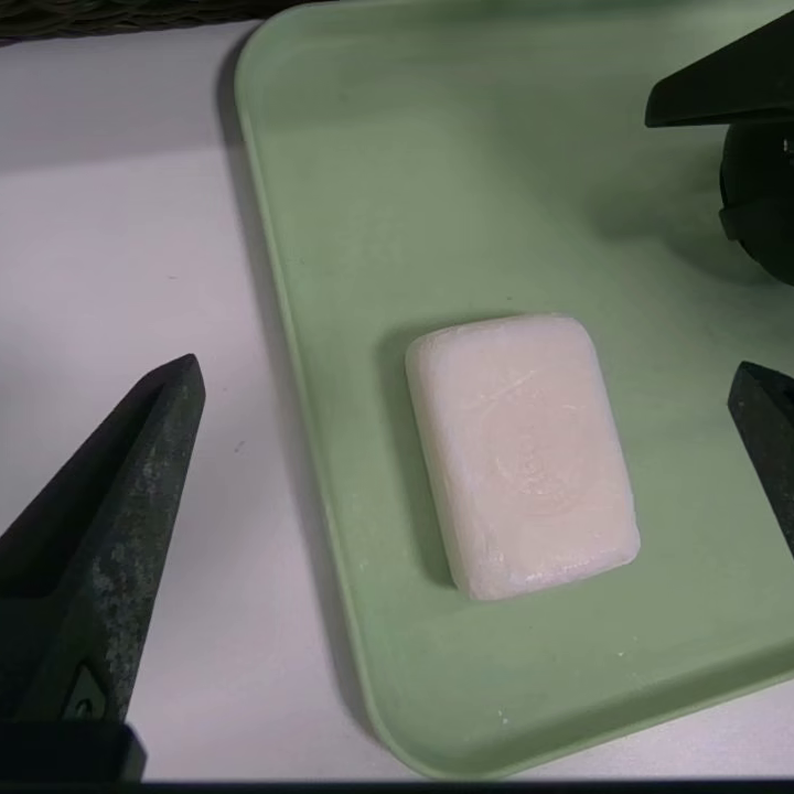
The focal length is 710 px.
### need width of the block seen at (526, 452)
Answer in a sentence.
Edge to edge, the block seen at (526, 452) spans 6.3 cm.

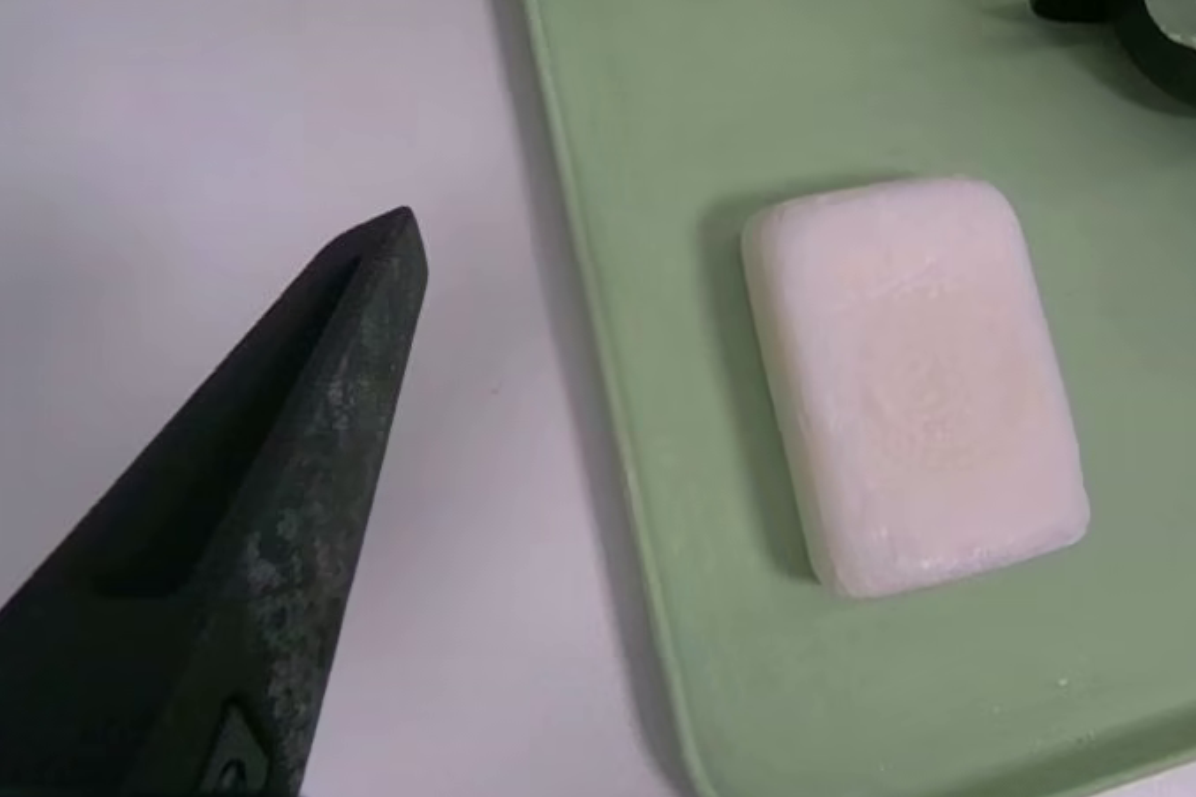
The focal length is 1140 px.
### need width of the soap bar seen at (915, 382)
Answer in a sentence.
Edge to edge, the soap bar seen at (915, 382) spans 6.2 cm.

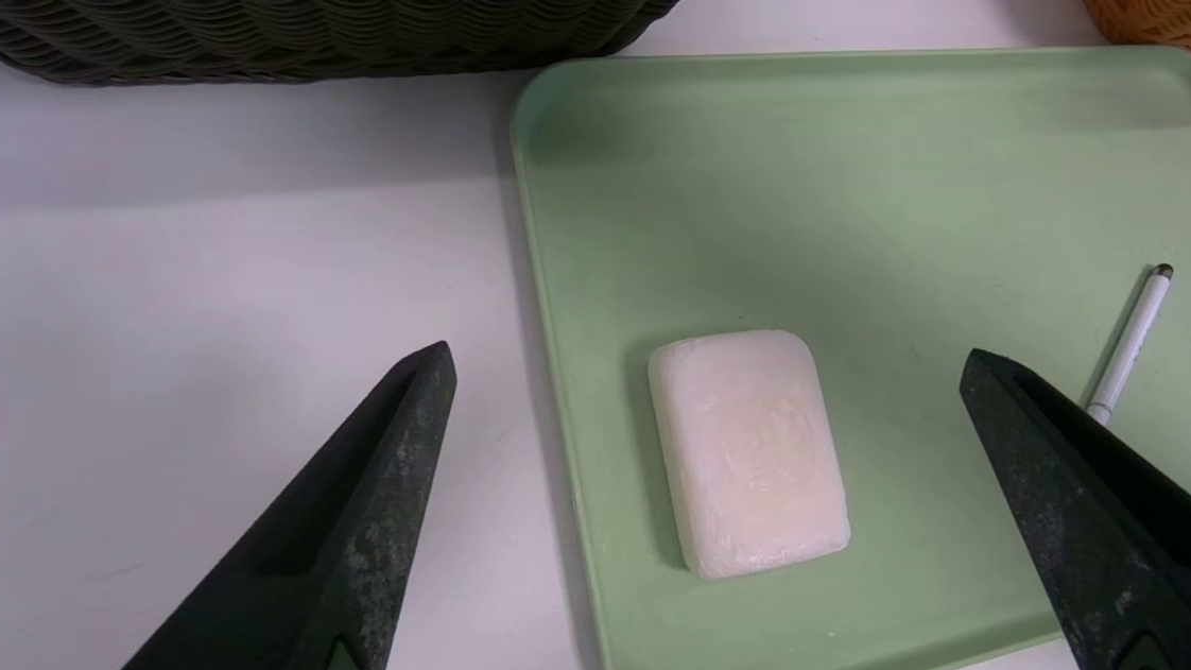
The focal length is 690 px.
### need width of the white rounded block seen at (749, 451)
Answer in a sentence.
Edge to edge, the white rounded block seen at (749, 451) spans 6.2 cm.

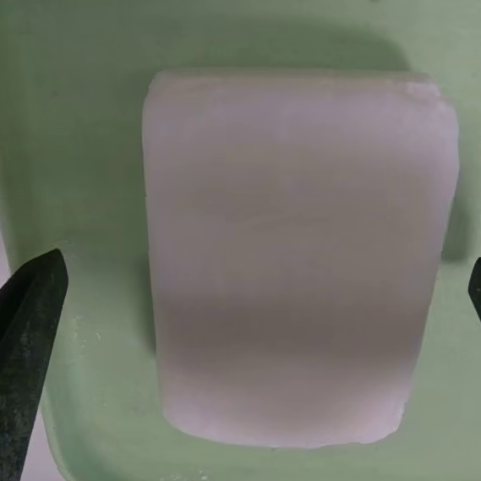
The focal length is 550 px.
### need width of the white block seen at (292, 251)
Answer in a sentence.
Edge to edge, the white block seen at (292, 251) spans 5.9 cm.

